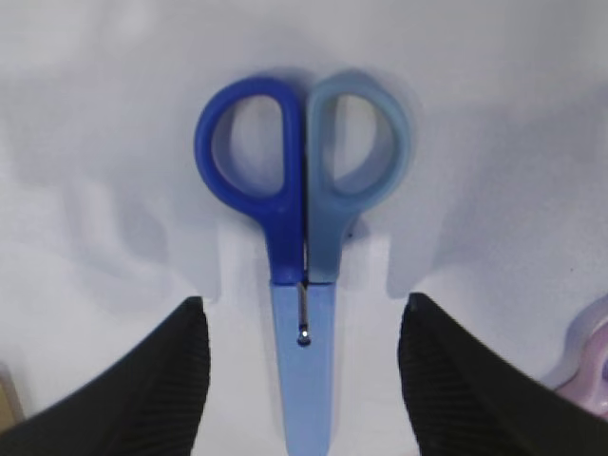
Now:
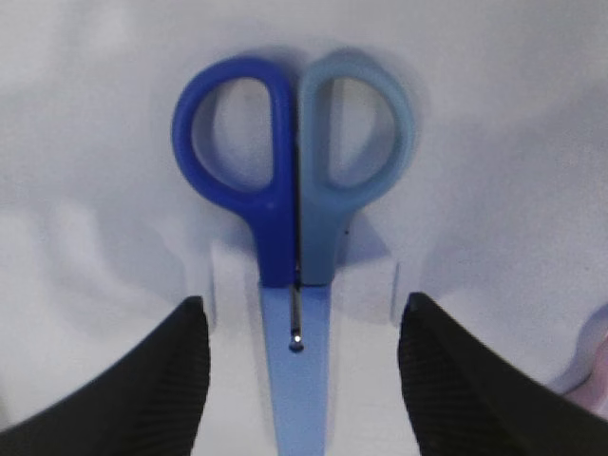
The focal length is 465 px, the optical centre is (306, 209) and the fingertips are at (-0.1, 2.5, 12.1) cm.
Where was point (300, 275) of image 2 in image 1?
[307, 274]
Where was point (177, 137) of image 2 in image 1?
[199, 148]
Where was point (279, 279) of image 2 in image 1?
[289, 278]
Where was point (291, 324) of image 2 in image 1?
[299, 320]
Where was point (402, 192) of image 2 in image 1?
[400, 199]
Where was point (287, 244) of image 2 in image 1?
[296, 245]
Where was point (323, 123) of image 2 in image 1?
[329, 136]
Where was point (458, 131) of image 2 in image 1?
[452, 142]
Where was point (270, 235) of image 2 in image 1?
[280, 236]
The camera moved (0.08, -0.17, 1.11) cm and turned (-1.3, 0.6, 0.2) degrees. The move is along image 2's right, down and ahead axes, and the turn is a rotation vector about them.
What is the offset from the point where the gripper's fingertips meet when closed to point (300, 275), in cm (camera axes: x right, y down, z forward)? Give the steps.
Match in image 1: (307, 274)
Lens distortion: small
Corrected for the turn = (307, 274) rotated by (1.3, -0.6, -0.2) degrees = (302, 263)
Parallax in y = 263 - 275 = -12 px
Pixels from centre = 263 - 209 = 54 px
Depth = (focal length * move down - pixels from centre * move ahead) / parallax = (465 * (-0.17) - 54 * 1.11) / (-12) = (-79.05 - 59.94) / (-12) = -138.99 / (-12) = 11.6 cm
Right of the camera = (x - centre x) * depth / focal length = (300 - 306) * 11.6 / 465 = -0.1 cm
Down from the camera = (y - centre y) * depth / focal length = (275 - 209) * 11.6 / 465 = 1.6 cm
From the fingertips = (right, down, depth) - fingertips = (-0.1, 1.6, 11.6) - (-0.1, 2.5, 12.1) = (0.0, -0.9, -0.5) cm
Would the fingertips close on that exact spot? maybe
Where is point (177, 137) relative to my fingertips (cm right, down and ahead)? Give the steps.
Match in image 1: (199, 148)
Lens distortion: small
Corrected for the turn = (199, 148) rotated by (1.3, -0.6, -0.2) degrees = (193, 137)
Parallax in x = 193 - 177 = 16 px
Pixels from centre = 193 - 306 = -113 px
Depth = (focal length * move right - pixels from centre * move ahead) / parallax = (465 * 0.08 - (-113) * 1.11) / 16 = (37.2 - (-125.43)) / 16 = 162.63 / 16 = 10.2 cm
Right of the camera = (x - centre x) * depth / focal length = (177 - 306) * 10.2 / 465 = -2.8 cm
Down from the camera = (y - centre y) * depth / focal length = (137 - 209) * 10.2 / 465 = -1.6 cm
From the fingertips = (right, down, depth) - fingertips = (-2.8, -1.6, 10.2) - (-0.1, 2.5, 12.1) = (-2.7, -4.1, -1.9) cm
Would the fingertips close on that exact spot? no
